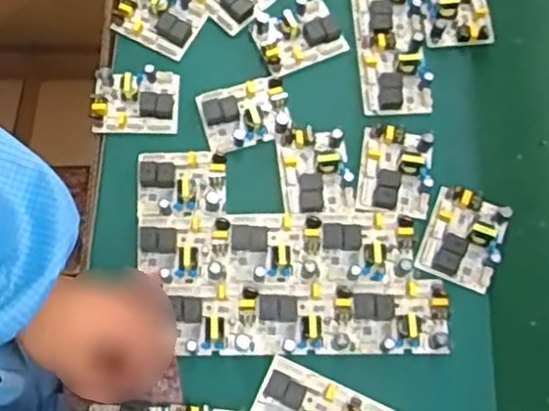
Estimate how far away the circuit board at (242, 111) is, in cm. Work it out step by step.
Opposite edges: (200, 120), (288, 96)
Real span: about 8.4 cm
Span in the image = sqrt((288 - 200)^2 + (120 - 96)^2) = 91 px
Focal length: about 700 px
Distance from the camera = focal length * real span / span in the image = 700 * 8.4 / 91 = 64.6 cm
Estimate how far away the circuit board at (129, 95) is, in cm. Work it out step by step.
Opposite edges: (90, 100), (178, 100)
Real span: about 8.3 cm
Span in the image = 178 - 90 = 88 px
Distance from the camera = focal length * real span / span in the image = 700 * 8.3 / 88 = 66.0 cm
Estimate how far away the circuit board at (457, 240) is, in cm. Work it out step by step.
Opposite edges: (479, 195), (448, 281)
Real span: about 7.9 cm
Span in the image = sqrt((479 - 448)^2 + (281 - 195)^2) = 91 px
Distance from the camera = focal length * real span / span in the image = 700 * 7.9 / 91 = 60.8 cm
